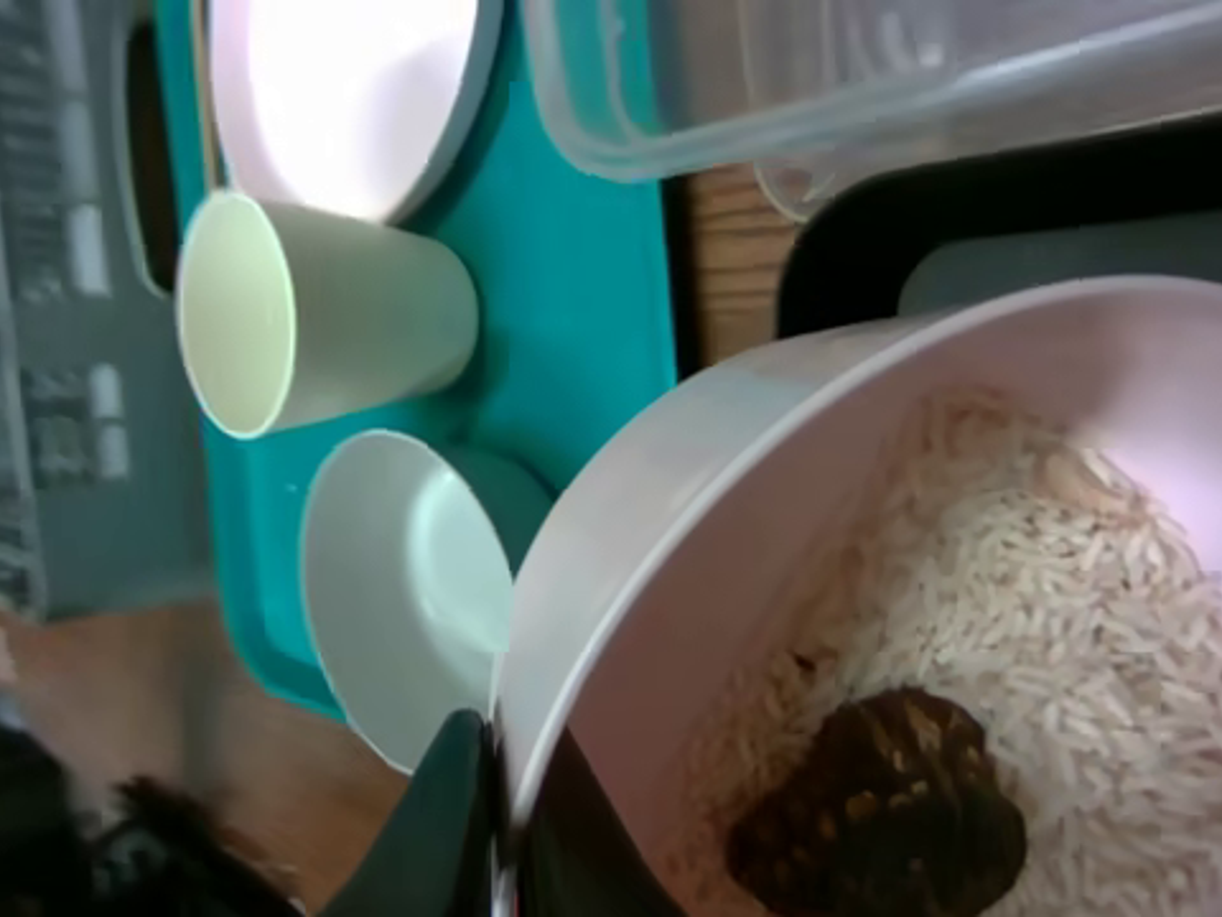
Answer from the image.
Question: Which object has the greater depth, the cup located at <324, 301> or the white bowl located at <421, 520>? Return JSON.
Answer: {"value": "white bowl"}

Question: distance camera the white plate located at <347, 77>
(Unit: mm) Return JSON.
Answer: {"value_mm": 340}

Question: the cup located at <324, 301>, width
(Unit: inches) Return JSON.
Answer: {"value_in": 2.7}

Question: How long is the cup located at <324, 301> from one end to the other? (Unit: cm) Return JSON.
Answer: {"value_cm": 10.3}

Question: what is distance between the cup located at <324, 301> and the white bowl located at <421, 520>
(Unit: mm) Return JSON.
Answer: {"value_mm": 112}

